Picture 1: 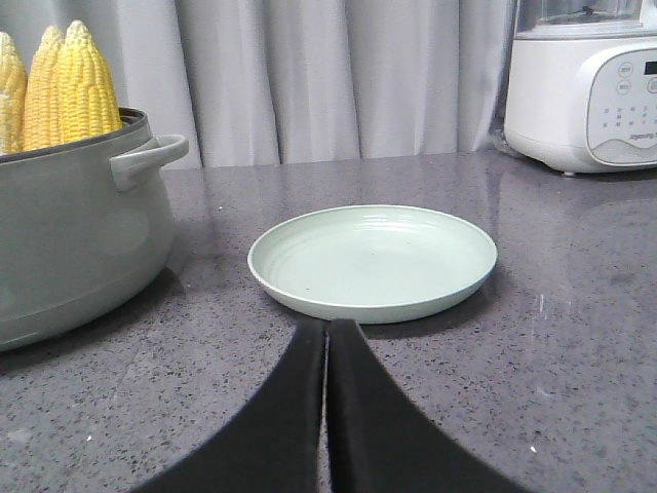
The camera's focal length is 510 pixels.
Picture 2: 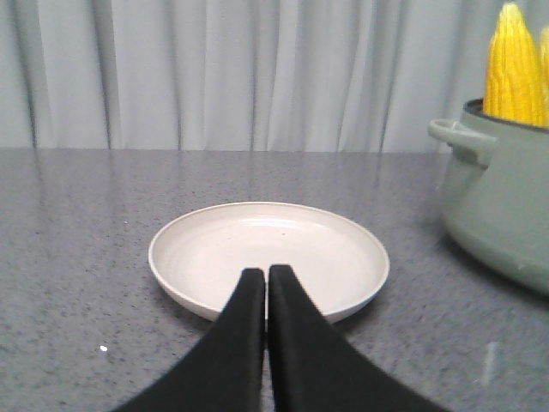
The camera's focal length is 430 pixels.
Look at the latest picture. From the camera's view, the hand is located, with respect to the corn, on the left.
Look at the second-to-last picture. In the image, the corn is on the left.
